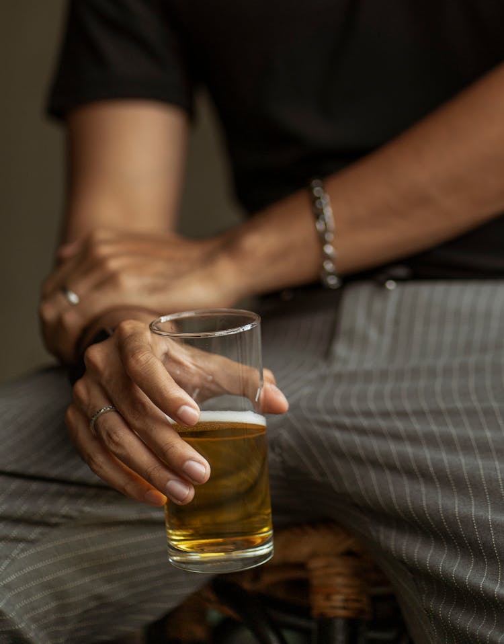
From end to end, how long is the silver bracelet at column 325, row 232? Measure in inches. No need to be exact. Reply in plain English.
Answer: At its longest, the silver bracelet at column 325, row 232 measures roughly 3 in.
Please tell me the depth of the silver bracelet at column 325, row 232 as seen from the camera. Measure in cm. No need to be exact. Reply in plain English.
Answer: The depth of the silver bracelet at column 325, row 232 is 82 cm.
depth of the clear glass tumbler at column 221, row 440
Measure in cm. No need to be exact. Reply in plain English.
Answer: From the lens, the clear glass tumbler at column 221, row 440 is about 60 cm away.
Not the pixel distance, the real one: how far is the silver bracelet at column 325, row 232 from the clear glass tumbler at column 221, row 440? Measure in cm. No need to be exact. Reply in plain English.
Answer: The real-world distance between the silver bracelet at column 325, row 232 and the clear glass tumbler at column 221, row 440 is approximately 26 cm.
